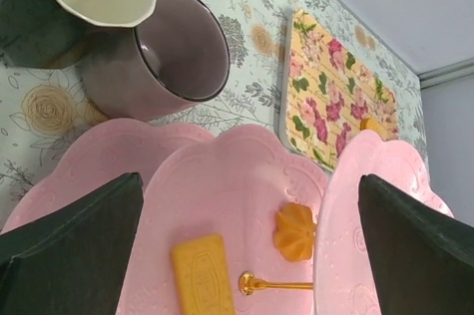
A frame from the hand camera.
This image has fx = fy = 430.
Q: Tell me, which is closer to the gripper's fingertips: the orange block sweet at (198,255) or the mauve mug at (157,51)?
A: orange block sweet
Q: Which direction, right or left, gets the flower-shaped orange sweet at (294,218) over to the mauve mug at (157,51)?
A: left
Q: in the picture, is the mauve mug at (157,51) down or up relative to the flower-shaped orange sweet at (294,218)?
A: up
